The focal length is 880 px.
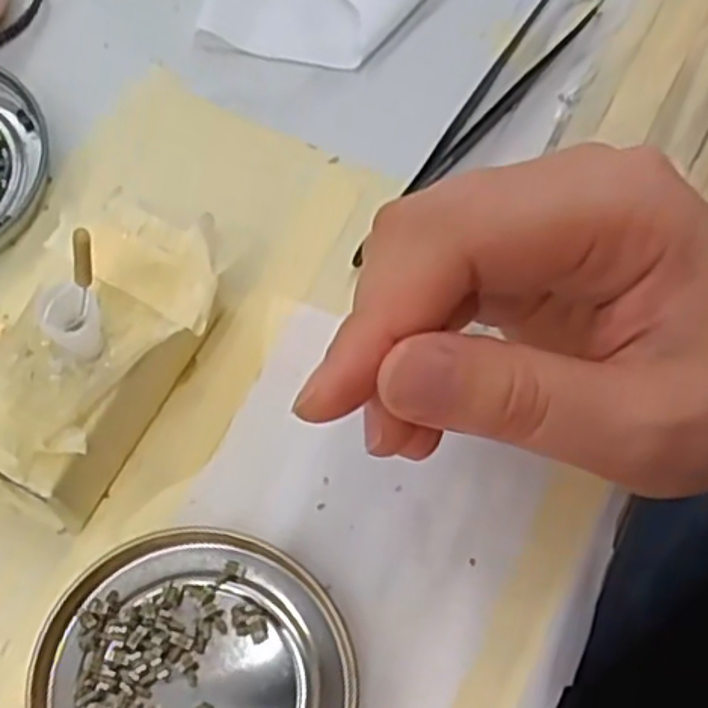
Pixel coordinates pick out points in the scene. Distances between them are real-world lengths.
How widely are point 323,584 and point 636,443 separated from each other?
0.092m

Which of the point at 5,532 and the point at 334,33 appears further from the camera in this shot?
the point at 334,33

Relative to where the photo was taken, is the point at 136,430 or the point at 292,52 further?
the point at 292,52

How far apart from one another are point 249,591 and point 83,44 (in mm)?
192

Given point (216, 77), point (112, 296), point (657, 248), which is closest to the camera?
point (657, 248)

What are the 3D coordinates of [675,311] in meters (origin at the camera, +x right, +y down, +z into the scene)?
(0.064, -0.008, 0.182)

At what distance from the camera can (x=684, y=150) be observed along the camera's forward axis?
0.287m

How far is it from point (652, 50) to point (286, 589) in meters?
0.208

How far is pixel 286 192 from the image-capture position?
0.279 m

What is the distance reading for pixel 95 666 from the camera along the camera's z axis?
8.35 inches

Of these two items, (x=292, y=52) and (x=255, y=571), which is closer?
(x=255, y=571)

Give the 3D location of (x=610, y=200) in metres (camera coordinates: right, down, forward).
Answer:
(0.049, -0.029, 0.176)

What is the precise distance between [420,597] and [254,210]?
0.127m

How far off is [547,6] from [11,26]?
6.98 inches

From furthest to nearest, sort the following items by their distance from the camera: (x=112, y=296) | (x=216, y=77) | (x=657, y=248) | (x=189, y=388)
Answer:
(x=216, y=77) > (x=189, y=388) > (x=112, y=296) > (x=657, y=248)

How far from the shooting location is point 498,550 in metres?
0.234

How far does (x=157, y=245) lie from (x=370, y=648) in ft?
0.387

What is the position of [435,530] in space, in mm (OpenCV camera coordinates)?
(22, 48, 235)

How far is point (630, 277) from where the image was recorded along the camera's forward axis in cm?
18.1

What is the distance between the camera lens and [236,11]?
302 millimetres

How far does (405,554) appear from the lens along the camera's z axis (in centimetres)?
23.2

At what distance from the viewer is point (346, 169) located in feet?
0.931

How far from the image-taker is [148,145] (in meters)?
0.286
